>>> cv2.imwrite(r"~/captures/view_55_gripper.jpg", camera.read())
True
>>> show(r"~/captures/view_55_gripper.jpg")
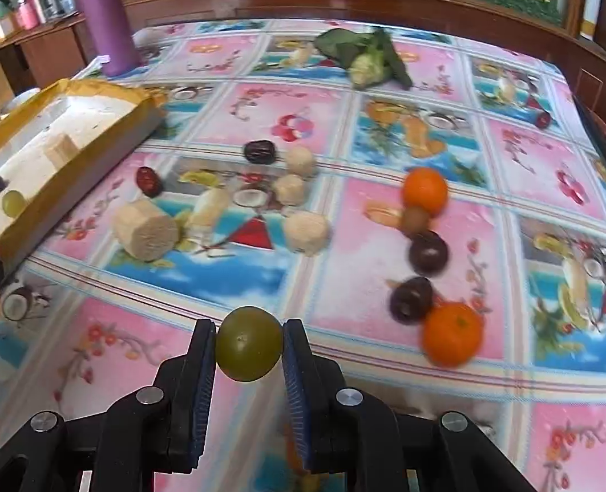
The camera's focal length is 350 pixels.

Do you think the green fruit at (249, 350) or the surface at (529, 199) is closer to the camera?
green fruit at (249, 350)
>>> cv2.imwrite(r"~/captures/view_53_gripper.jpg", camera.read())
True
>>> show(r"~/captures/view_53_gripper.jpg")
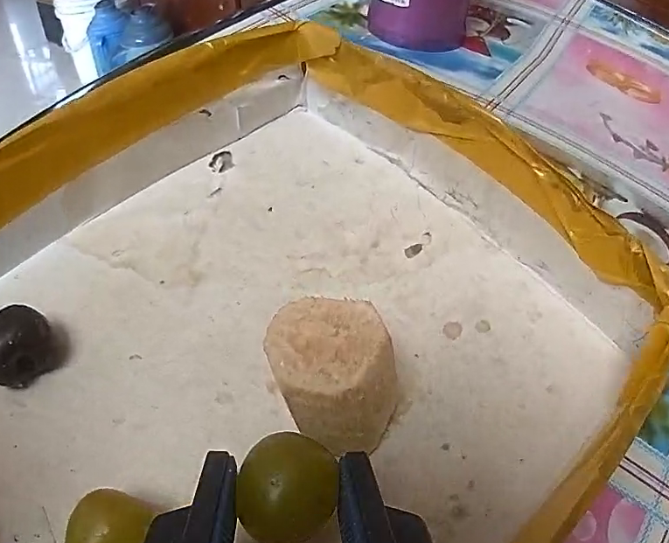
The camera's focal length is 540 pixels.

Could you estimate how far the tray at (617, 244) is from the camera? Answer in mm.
152
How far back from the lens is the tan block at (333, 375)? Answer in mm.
123
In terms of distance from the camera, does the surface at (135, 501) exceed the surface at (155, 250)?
nope
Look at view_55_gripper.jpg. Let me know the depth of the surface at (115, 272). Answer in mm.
214
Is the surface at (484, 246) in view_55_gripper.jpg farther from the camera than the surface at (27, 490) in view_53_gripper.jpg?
yep
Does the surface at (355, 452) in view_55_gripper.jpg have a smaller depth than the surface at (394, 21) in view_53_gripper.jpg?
yep
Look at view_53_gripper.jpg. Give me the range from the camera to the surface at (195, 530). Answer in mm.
83
